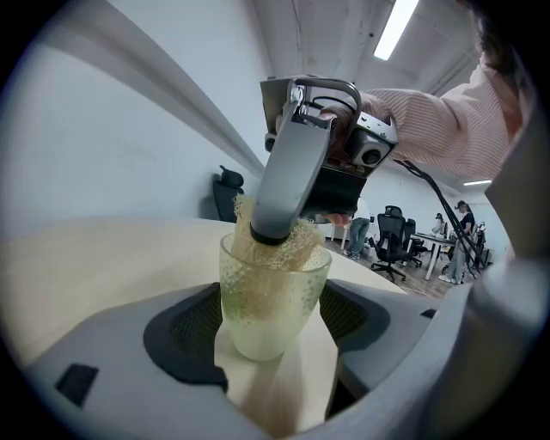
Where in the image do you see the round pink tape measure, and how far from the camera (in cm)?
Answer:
not in frame
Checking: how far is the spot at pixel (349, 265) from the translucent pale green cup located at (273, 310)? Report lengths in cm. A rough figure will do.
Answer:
roughly 33 cm
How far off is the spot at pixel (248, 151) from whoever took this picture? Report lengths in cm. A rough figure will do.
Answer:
roughly 140 cm
